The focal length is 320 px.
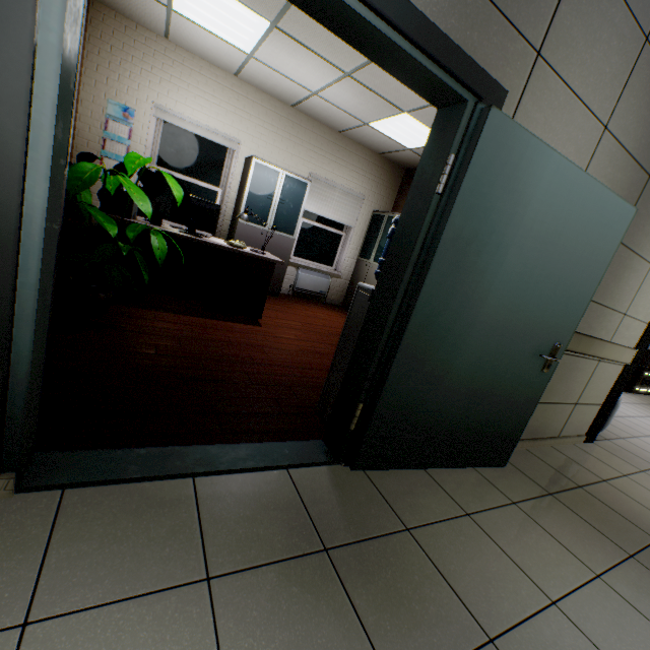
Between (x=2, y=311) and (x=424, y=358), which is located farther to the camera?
(x=424, y=358)

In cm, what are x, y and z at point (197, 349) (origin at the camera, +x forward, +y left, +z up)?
(296, 116, -23)

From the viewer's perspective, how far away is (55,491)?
131 cm

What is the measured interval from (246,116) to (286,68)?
1339mm

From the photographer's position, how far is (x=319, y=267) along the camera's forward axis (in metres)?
6.96

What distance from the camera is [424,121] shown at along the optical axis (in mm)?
4660

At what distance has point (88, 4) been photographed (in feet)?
13.8

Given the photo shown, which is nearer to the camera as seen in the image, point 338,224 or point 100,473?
point 100,473

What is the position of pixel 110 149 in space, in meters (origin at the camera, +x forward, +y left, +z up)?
(4.84, 3.20, 2.61)

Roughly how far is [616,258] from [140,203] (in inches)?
152

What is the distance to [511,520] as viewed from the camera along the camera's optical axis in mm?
2010

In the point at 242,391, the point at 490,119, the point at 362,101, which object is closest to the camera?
the point at 490,119

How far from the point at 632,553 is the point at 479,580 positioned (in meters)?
1.37

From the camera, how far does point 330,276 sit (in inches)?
286

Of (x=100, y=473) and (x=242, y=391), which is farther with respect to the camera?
(x=242, y=391)

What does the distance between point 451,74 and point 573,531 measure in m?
2.73

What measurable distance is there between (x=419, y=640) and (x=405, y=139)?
20.3ft

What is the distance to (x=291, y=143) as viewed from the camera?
595cm

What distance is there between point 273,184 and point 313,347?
3151 millimetres

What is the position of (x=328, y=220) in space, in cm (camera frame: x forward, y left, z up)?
(698, -8, 223)

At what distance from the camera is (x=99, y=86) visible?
15.0 ft

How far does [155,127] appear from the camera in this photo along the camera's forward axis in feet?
16.5

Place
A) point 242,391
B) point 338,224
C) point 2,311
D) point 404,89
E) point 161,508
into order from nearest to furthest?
point 2,311, point 161,508, point 242,391, point 404,89, point 338,224
